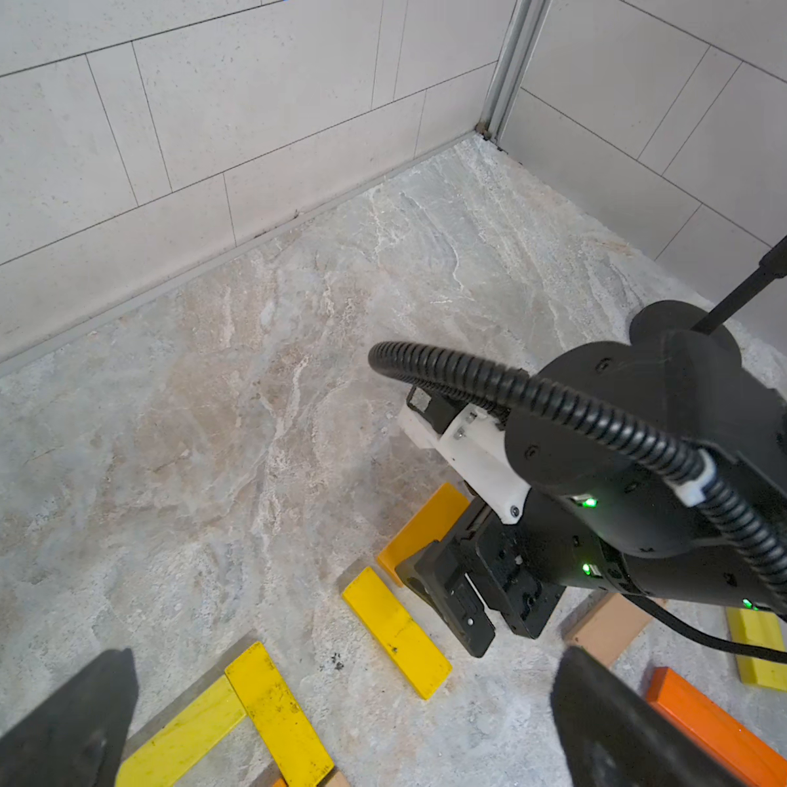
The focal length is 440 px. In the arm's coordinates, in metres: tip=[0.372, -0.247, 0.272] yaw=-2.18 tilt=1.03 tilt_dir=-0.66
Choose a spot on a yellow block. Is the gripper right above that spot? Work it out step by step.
Yellow block: pixel (416, 657)
Spot straight below the gripper: (315, 694)
Error right in the image ≈ 0.072 m
Error up in the image ≈ 0.021 m
Image right, in the arm's axes = (cos(yaw), sin(yaw)) = (cos(-2.18), sin(-2.18)) = (-0.572, -0.820)
Image up, in the arm's axes = (-sin(yaw), cos(yaw)) = (0.820, -0.572)
Move = error right × image right + error up × image up = 0.072 × (-0.572, -0.820) + 0.021 × (0.820, -0.572) = (-0.024, -0.071) m
Goal = tip + move = (0.372, -0.247) + (-0.024, -0.071) = (0.348, -0.318) m
Length of the move = √((-0.024)² + (-0.071)²) = 0.075 m
Lined up (within 0.02 m)? 0.075 ≥ 0.02, so no
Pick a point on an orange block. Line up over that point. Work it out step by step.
Orange block: pixel (674, 698)
Spot straight below the gripper: (315, 694)
Error right in the image ≈ 0.264 m
Error up in the image ≈ -0.003 m
Image right, in the arm's axes = (cos(yaw), sin(yaw)) = (cos(-2.18), sin(-2.18)) = (-0.572, -0.820)
Image up, in the arm's axes = (-sin(yaw), cos(yaw)) = (0.820, -0.572)
Move = error right × image right + error up × image up = 0.264 × (-0.572, -0.820) + (-0.003) × (0.820, -0.572) = (-0.153, -0.215) m
Goal = tip + move = (0.372, -0.247) + (-0.153, -0.215) = (0.219, -0.462) m
Length of the move = √((-0.153)² + (-0.215)²) = 0.264 m
Already lined up (within 0.02 m)? 0.264 ≥ 0.02, so no
